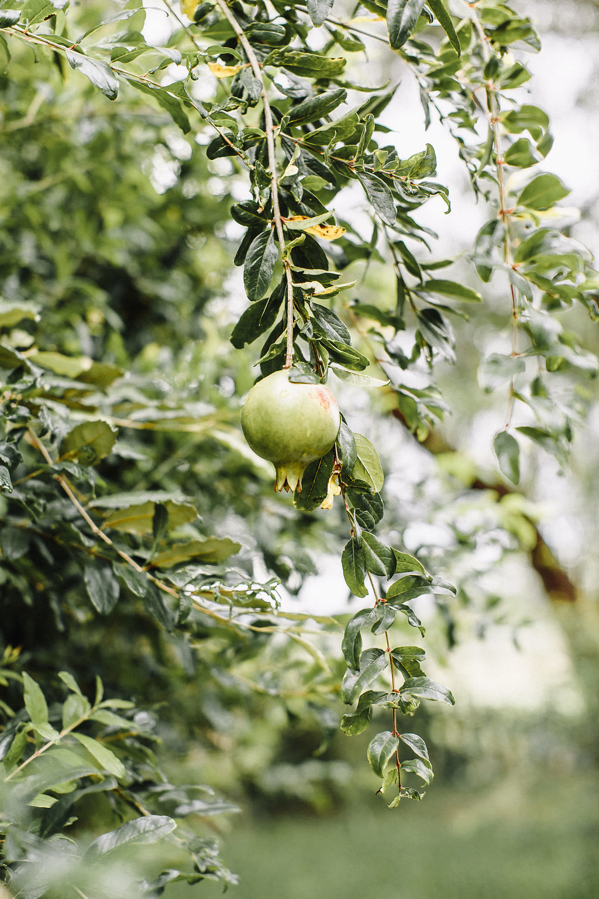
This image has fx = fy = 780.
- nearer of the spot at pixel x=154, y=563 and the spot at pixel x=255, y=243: spot at pixel x=255, y=243
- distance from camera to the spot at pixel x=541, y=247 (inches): 27.5
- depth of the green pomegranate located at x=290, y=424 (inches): 19.9
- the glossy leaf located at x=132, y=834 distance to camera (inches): 21.5
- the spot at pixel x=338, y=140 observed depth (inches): 23.3
